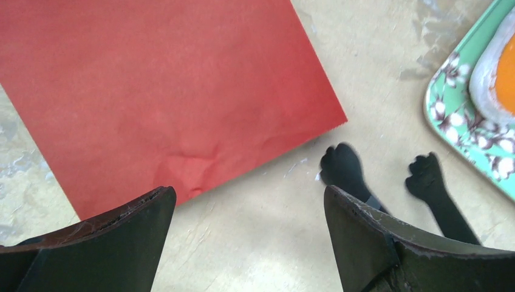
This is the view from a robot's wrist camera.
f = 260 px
How far is the red paper at 167,91 laterally from where the fingertips are? Answer in mm. Answer: left by 71 millimeters
how far forward along the tool axis is the tray at 481,140 relative to the finger tips
Answer in mm. Answer: around 110 millimeters
Please estimate how far the red paper at 167,91 lies ahead of the gripper tips along its pointing axis. Answer in mm. Answer: around 99 millimeters
The tray at 481,140 is to the right of the end effector, true? Return a boolean. Answer: true
